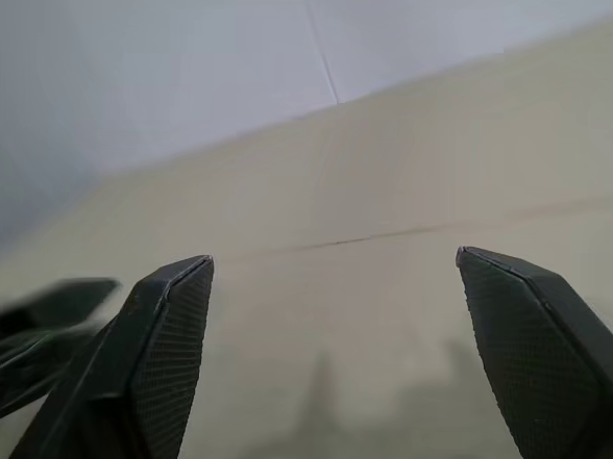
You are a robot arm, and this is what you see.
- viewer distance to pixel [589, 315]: 6.7cm
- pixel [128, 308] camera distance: 7.0cm
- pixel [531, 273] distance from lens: 7.7cm
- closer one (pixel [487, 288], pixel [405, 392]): pixel [487, 288]
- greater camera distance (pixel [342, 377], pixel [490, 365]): pixel [342, 377]
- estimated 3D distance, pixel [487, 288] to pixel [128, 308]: 7.2cm
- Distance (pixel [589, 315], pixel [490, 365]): 2.6cm
